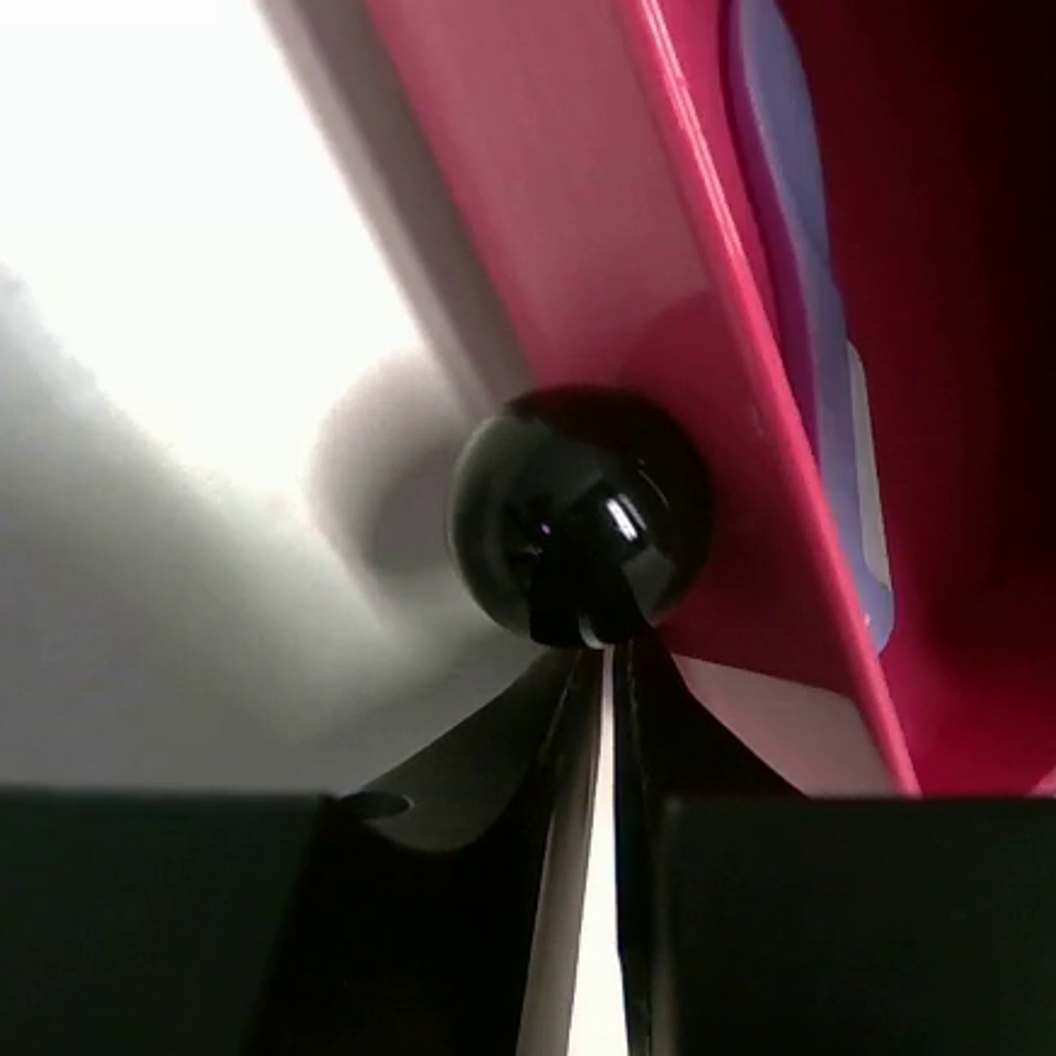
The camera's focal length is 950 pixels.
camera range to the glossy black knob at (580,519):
9.7 cm.
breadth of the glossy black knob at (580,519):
2.8 cm.
